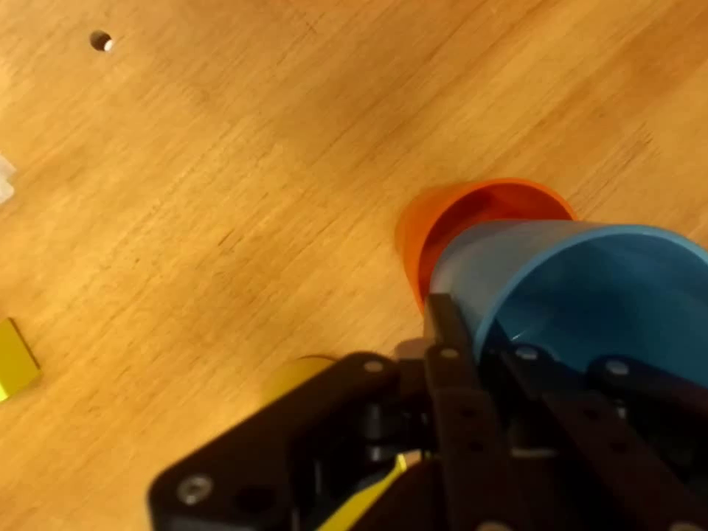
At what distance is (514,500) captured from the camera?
0.243 ft

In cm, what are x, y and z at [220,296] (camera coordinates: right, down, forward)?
(-7.3, 1.7, 29.9)

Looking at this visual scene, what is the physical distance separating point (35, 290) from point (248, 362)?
4.64 inches

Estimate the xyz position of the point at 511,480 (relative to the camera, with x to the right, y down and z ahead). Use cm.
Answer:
(2.3, 3.1, 7.8)

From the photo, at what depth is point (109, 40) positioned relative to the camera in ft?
0.857

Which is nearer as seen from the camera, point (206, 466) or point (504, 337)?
point (206, 466)

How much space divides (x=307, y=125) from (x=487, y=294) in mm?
172

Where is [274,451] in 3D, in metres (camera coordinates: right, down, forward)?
(-0.014, 0.032, 0.093)

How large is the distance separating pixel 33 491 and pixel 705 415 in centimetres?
34.3

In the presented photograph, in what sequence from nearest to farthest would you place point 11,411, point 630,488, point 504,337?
point 630,488, point 504,337, point 11,411

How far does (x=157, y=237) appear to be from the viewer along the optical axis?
28.7 cm

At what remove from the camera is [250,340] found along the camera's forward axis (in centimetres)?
30.7

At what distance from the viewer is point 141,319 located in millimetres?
296

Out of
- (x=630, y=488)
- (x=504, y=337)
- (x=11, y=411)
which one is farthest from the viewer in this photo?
(x=11, y=411)

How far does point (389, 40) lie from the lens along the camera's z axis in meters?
0.278

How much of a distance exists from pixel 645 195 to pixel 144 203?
0.926ft

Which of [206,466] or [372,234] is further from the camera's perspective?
[372,234]

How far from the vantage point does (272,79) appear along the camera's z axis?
0.903 ft

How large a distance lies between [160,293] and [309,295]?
81 millimetres

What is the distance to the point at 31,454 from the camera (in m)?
0.307

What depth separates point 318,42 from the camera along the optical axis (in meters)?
0.274

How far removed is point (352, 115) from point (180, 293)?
5.26 inches

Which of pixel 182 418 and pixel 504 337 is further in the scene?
pixel 182 418
